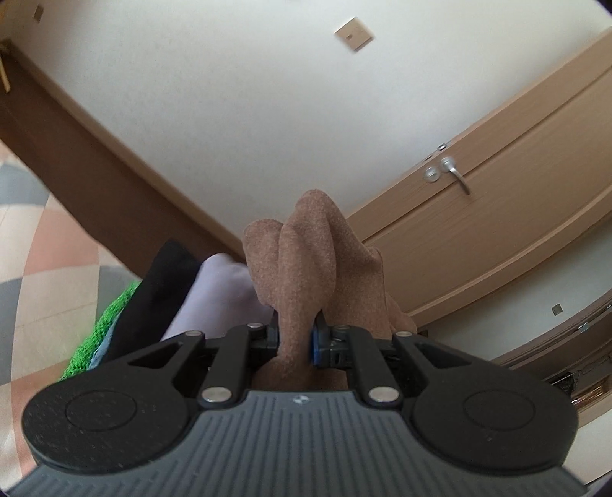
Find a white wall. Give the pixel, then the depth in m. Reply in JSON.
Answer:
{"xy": [249, 107], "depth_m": 0.917}

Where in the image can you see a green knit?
(103, 332)

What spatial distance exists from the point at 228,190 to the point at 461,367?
1176mm

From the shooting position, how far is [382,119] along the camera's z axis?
88.6 centimetres

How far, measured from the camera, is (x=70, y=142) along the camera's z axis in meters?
0.943

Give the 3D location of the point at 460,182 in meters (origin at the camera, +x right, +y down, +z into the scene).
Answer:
(0.542, -0.210, 0.850)

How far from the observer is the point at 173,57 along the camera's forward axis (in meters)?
0.794

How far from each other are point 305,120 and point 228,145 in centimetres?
31.1

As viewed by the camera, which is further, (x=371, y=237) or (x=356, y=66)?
(x=371, y=237)

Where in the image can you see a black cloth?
(160,290)

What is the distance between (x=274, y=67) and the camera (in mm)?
816

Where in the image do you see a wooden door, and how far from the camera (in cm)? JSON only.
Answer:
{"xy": [497, 213], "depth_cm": 91.3}

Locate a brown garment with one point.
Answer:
(306, 249)

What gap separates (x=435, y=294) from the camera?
123.1 centimetres

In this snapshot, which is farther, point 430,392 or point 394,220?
point 394,220

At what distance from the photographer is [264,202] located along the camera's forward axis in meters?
1.178

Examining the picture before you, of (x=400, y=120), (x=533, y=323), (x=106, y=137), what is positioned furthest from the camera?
(x=533, y=323)

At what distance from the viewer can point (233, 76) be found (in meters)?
0.844

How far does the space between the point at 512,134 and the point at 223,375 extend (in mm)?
1055

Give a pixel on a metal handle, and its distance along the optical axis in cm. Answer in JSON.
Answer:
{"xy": [457, 177], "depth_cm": 83.9}

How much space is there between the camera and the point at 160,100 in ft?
2.986

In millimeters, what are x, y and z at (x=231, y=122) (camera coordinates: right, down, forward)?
(-250, -446, 959)

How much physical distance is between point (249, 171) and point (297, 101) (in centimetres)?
34.1
